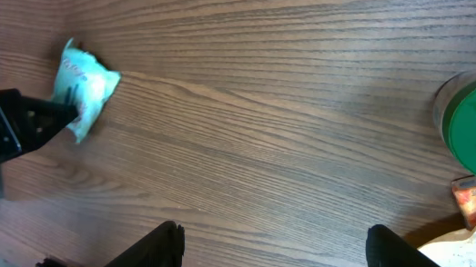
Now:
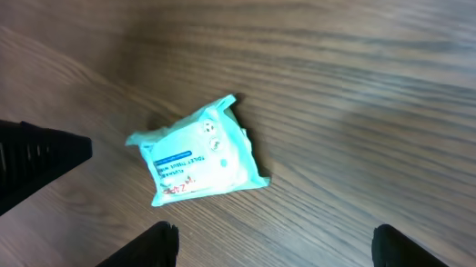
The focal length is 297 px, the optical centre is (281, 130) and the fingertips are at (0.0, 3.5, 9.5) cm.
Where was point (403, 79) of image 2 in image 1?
[286, 9]
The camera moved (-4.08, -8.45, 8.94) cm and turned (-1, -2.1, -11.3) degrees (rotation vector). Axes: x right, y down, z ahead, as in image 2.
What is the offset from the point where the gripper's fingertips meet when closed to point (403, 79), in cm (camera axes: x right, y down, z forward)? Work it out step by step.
In image 1: (286, 9)
Lens distortion: small
Without the rotation = (286, 9) rotated by (1, 2.1, 11.3) degrees = (321, 7)
Parallax in x = 321 − 403 = -82 px
Pixels from centre = 321 − 281 = 40 px
Depth = (focal length × move right − pixels from centre × move ahead) ÷ parallax = (297 × (-4.08) − 40 × 8.94) ÷ (-82) = (-1211.76 − 357.6) ÷ (-82) = -1569.36 ÷ (-82) = 19.1 cm
Right of the camera = (x − centre x) × depth ÷ focal length = (403 − 281) × 19.1 ÷ 297 = 7.8 cm
Down from the camera = (y − centre y) × depth ÷ focal length = (79 − 130) × 19.1 ÷ 297 = -3.3 cm
From the fingertips = (right, down, depth) − fingertips = (7.8, -3.3, 19.1) − (0.0, 3.5, 9.5) = (7.8, -6.8, 9.6) cm
Would the fingertips close on that exact spot? no
